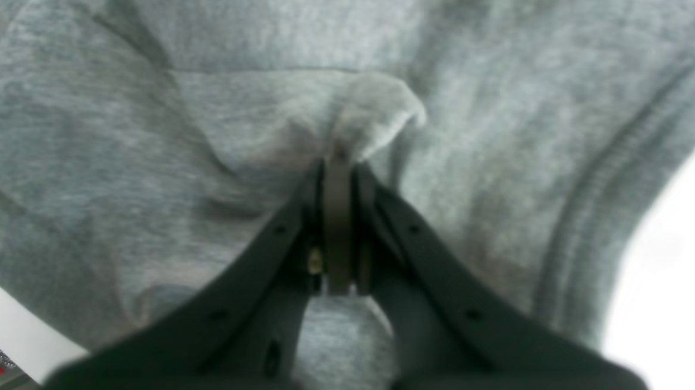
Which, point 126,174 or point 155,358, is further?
point 126,174

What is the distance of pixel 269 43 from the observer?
13.1 cm

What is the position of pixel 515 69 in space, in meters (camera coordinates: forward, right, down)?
(0.123, 0.064, -0.048)

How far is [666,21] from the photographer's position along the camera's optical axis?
11.1 cm

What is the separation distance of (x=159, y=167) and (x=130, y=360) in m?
0.100

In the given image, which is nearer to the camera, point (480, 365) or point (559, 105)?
point (480, 365)

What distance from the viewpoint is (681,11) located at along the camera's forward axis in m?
0.110

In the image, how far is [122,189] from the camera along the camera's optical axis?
13.4cm

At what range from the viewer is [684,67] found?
111 millimetres

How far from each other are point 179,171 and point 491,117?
4.91 inches

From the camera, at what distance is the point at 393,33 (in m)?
0.134

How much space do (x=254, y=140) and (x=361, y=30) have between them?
0.064 metres

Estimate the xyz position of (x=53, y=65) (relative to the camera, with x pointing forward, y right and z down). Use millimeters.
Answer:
(130, -118, -52)

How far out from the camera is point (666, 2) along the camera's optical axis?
0.110m

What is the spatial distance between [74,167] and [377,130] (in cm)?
12.5

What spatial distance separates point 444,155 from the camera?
0.393 feet

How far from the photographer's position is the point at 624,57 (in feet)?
0.377

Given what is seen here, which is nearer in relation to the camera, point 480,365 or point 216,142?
point 480,365

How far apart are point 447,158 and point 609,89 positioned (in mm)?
64

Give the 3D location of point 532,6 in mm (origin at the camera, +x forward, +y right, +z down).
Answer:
(119, 68, -69)
